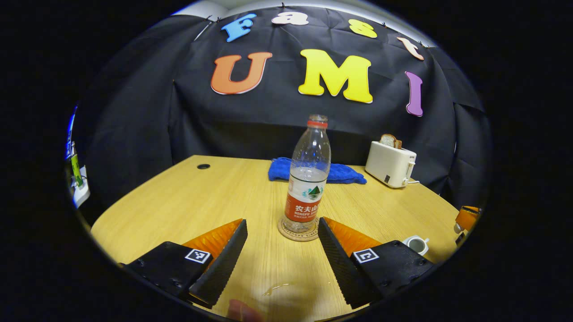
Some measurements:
- Is the round coaster at (296,236) further away from the camera than pixel (370,200)? Return a boolean.
- false
- Less than 11 cm between the lens and pixel (290,213)? Return a boolean.
- false
- Does pixel (333,168) appear closer to the camera than pixel (299,231) in this picture? Return a boolean.
- false
- please estimate depth for pixel (182,99)
(Unit: centimeters)
- 53.4 cm
- Estimate, in the real 3D scene, the distance from pixel (208,168) to the round coaster at (296,236). (Unit: centimeters)
- 42.5 cm
- How far are pixel (340,68) and pixel (182,99) from each other, in centimeters?
- 80.7 cm
